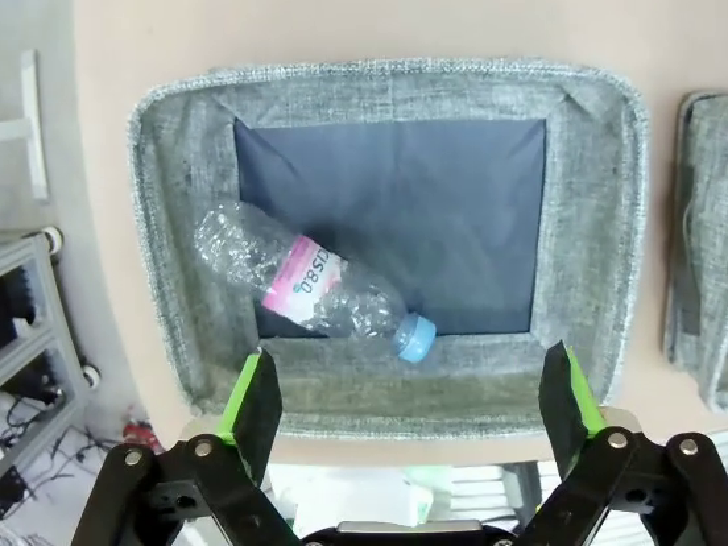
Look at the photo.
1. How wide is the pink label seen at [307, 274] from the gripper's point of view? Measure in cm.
3.0 centimetres
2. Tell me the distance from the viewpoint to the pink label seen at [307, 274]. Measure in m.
0.284 metres
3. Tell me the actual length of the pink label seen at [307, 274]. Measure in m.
0.049 metres
